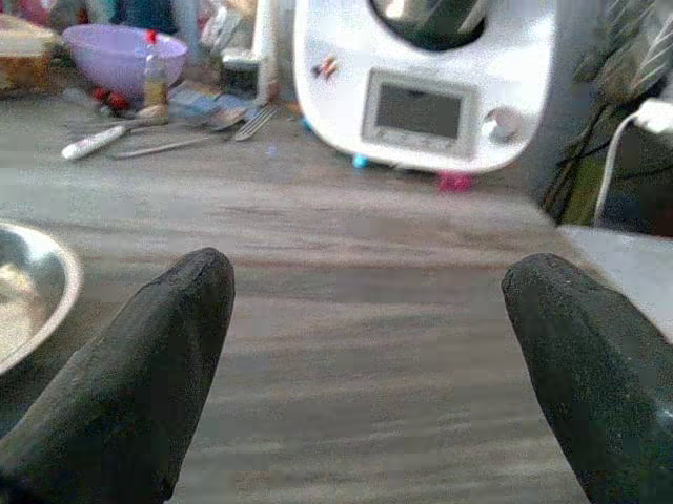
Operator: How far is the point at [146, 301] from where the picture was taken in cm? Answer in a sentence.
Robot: The point at [146, 301] appears at a camera distance of 7.3 centimeters.
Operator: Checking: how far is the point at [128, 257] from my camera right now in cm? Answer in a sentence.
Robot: The image puts the point at [128, 257] at a depth of 25.9 centimeters.
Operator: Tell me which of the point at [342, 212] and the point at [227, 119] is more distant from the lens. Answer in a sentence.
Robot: Checking the point at [342, 212] against the point at [227, 119], the farther from the camera turns out to be the point at [227, 119].
